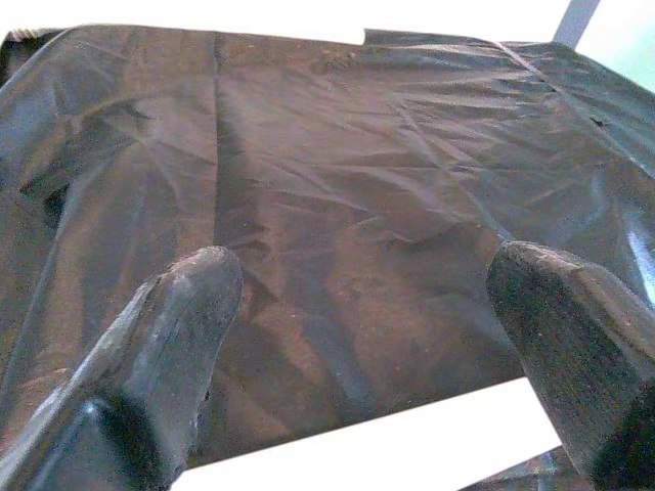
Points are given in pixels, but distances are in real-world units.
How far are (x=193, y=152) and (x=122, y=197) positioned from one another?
5.9 cm

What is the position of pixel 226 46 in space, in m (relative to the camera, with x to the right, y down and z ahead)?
(-0.105, -0.196, 0.403)

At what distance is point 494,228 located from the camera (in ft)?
0.825

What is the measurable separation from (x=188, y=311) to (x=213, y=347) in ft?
0.056

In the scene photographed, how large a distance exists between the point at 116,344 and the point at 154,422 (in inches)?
0.52

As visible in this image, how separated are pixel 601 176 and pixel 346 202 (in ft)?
0.728

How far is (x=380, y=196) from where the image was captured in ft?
0.855

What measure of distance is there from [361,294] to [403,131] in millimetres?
170

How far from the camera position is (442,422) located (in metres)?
0.169

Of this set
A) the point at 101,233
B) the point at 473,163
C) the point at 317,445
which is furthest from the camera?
the point at 473,163

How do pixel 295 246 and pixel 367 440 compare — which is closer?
pixel 367 440

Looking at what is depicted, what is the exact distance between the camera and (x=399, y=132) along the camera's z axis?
32.5 cm

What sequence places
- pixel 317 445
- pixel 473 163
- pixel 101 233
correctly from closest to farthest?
1. pixel 317 445
2. pixel 101 233
3. pixel 473 163

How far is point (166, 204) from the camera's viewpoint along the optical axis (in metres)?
0.232

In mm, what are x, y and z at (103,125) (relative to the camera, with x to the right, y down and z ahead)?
(-156, -81, 277)

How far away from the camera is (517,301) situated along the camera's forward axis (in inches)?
3.57

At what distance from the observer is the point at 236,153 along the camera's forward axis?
27.6cm

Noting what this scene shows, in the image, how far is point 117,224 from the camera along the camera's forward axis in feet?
0.715

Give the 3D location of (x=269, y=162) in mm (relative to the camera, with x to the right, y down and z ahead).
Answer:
(-42, -55, 273)

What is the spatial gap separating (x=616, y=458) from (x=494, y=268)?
0.046 m

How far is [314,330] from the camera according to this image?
0.192 metres

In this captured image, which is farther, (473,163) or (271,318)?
(473,163)

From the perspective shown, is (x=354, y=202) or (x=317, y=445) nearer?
(x=317, y=445)
